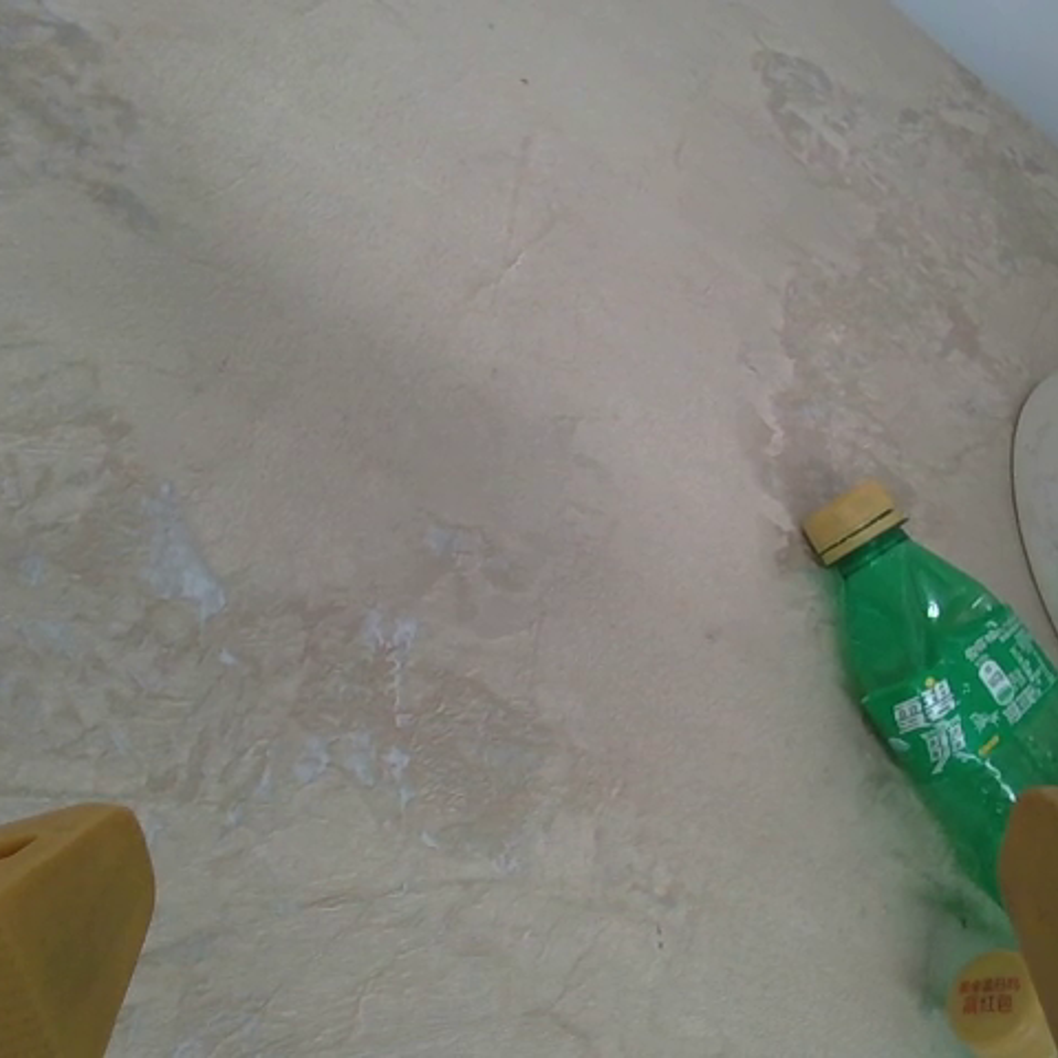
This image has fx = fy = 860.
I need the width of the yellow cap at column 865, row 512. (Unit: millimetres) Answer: 18 millimetres
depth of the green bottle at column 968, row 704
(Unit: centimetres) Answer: 26.3 centimetres
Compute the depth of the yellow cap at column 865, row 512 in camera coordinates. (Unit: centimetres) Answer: 28.8 centimetres
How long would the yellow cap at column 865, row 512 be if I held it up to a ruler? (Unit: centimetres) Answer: 2.9 centimetres
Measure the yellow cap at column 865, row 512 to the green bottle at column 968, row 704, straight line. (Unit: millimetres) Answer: 69 millimetres
